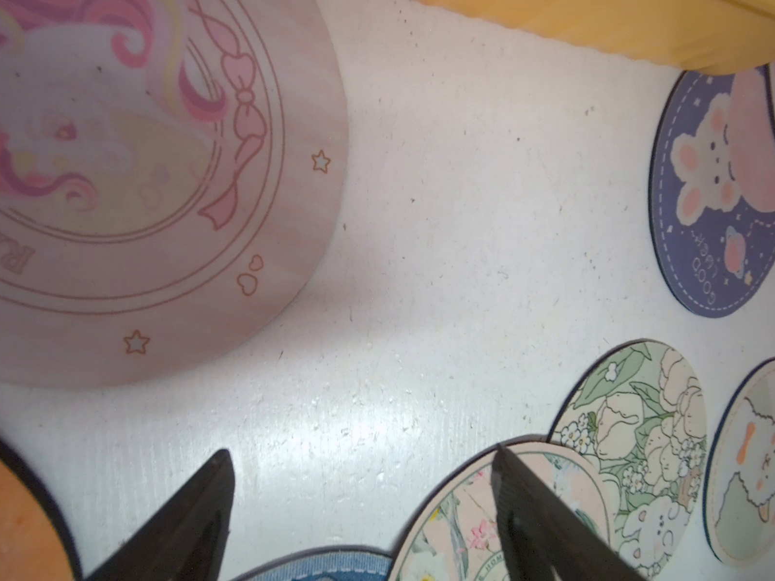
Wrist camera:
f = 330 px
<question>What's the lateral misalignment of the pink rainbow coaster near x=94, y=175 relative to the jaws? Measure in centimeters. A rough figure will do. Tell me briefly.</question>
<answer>9 centimetres to the left.</answer>
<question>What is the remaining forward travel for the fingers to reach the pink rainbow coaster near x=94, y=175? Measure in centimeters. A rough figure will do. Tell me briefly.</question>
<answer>Still 5 centimetres.</answer>
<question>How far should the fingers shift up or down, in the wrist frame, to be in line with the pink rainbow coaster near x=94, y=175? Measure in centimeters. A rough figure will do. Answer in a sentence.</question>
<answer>Jog 7 centimetres up.</answer>
